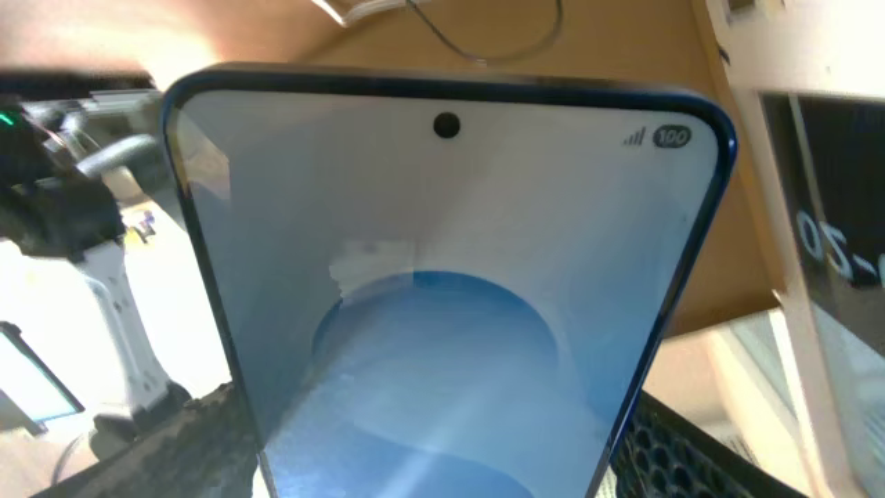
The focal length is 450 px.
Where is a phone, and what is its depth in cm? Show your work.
Location: (447, 227)
Endpoints: (204, 277), (676, 299)
Apparent size = sqrt((676 - 204)^2 + (299 - 277)^2) = 473 px
Actual size ≈ 7.4 cm
Depth = focal length * actual size / apparent size = 450 * 7.4 / 473 = 7.0 cm
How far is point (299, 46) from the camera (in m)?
0.757
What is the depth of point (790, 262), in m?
0.812
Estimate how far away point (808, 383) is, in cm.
90.0
